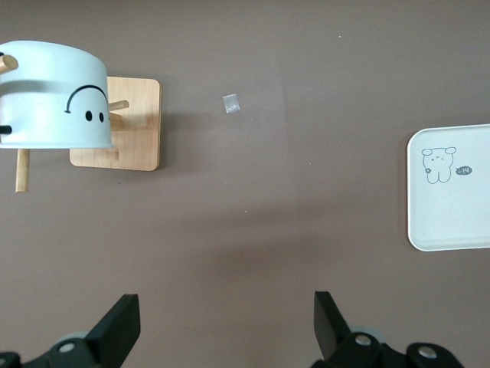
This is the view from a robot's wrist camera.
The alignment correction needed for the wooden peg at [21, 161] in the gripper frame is 22.4 centimetres to the left and 7.6 centimetres up.
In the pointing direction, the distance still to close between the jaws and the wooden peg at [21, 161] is 14.6 centimetres.
